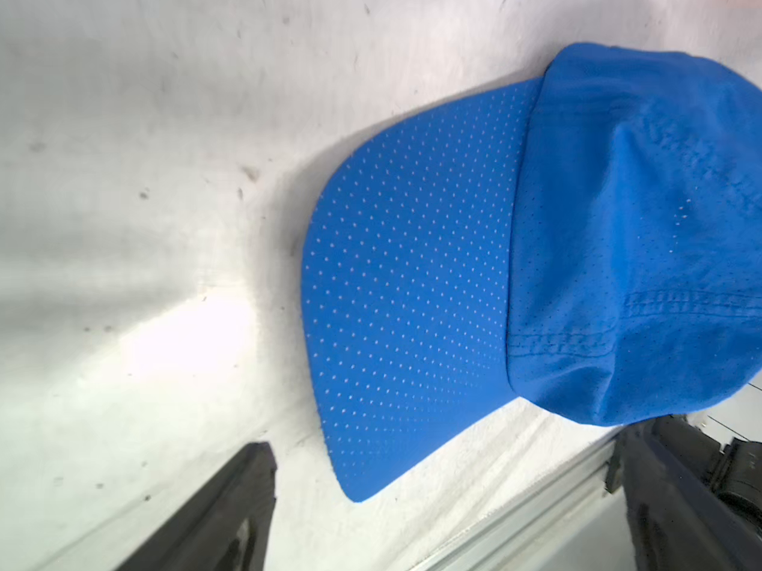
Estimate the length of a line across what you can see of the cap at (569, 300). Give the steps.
Real span ≈ 15.4 cm
Endpoints: (511, 86), (603, 424)
Span in the image = √((603 − 511)² + (424 − 86)²) = 350 px
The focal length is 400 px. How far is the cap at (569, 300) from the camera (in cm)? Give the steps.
Distance from the camera = focal length × real span / span in the image = 400 × 15.4 / 350 = 17.6 cm
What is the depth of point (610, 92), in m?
0.17
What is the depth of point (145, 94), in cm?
10.4
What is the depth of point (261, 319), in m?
0.14
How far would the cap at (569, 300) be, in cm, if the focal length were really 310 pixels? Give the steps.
Distance from the camera = focal length × real span / span in the image = 310 × 15.4 / 350 = 13.6 cm
